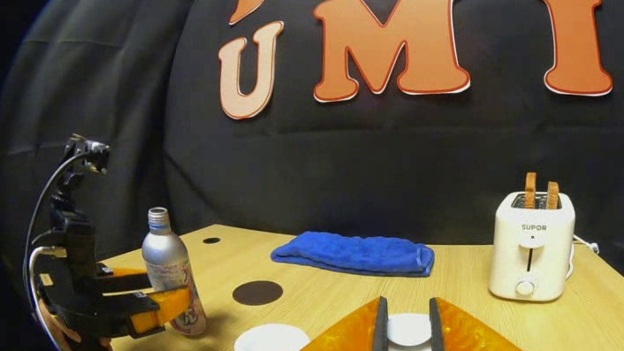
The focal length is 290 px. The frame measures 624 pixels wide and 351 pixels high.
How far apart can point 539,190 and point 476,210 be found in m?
0.155

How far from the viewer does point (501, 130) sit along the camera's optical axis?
0.463m

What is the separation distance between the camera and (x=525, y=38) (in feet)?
1.236

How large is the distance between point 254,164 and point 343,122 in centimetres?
35.2

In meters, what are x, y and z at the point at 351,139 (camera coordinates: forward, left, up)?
(0.685, -0.094, 0.100)

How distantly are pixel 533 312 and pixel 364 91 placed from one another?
0.617 metres

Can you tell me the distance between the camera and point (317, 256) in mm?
624

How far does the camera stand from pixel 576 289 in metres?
0.267

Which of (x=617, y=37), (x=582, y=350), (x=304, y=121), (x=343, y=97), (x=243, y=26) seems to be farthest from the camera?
(x=243, y=26)

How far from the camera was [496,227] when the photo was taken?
1.134 ft

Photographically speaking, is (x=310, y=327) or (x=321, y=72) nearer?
(x=310, y=327)

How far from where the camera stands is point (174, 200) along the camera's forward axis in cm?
121.9

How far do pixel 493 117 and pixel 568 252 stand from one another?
33.8 cm

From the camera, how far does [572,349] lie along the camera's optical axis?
16.0cm

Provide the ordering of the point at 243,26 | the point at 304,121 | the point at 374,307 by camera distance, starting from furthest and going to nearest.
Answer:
the point at 243,26
the point at 304,121
the point at 374,307

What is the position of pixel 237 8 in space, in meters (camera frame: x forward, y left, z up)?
(0.937, 0.369, 0.736)

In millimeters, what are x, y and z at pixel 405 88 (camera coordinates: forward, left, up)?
(575, -195, 219)

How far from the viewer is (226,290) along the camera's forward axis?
0.528m

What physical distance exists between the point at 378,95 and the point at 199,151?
75.7cm

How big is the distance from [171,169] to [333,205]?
0.861m

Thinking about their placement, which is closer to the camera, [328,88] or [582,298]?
[582,298]

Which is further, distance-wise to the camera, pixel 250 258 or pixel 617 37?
pixel 250 258

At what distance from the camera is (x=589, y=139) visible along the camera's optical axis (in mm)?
337
